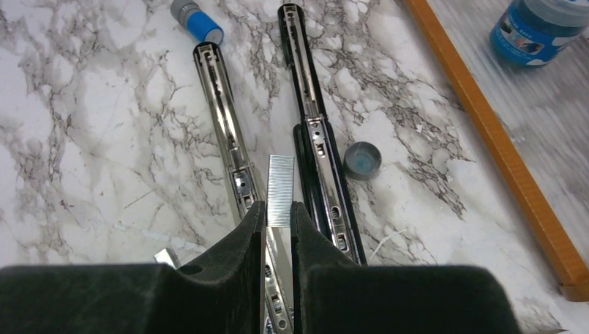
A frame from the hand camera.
The distance from the camera to the point at (68, 57) is 35 cm.
From where the picture was taken, the point at (156, 170) is about 29 cm away.
The point at (281, 149) lies at roughly 30 cm from the camera.
As the crow flies, the point at (47, 123) to the point at (156, 170) is 13 cm.
The distance of the point at (56, 102) from the point at (18, 184) is about 9 cm.
